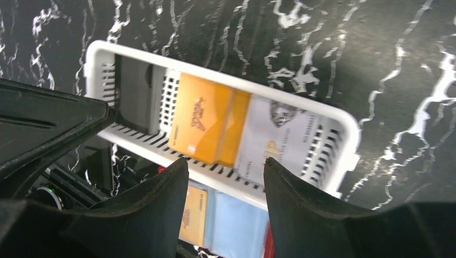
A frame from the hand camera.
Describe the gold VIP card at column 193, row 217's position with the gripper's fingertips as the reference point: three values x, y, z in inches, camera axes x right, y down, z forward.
(-1.6, 3.5, 5.7)
